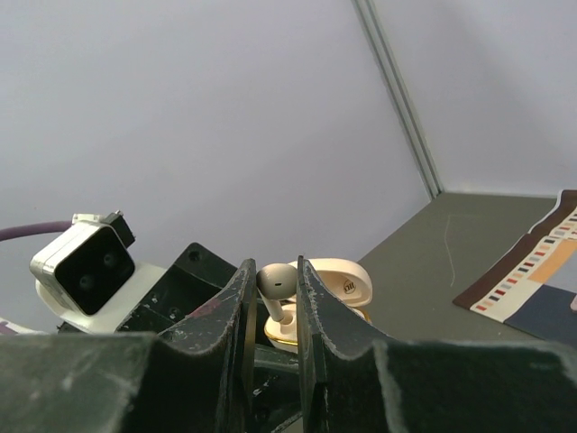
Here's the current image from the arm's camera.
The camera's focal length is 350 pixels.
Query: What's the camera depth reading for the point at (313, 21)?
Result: 732 mm
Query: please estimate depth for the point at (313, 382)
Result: 75 mm
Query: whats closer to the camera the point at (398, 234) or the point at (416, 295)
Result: the point at (416, 295)
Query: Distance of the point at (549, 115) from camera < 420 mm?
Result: no
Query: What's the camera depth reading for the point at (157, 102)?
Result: 624 mm
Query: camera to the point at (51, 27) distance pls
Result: 549 mm
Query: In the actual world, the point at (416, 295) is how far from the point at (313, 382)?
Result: 568 mm
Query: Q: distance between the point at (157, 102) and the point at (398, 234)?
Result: 567 mm
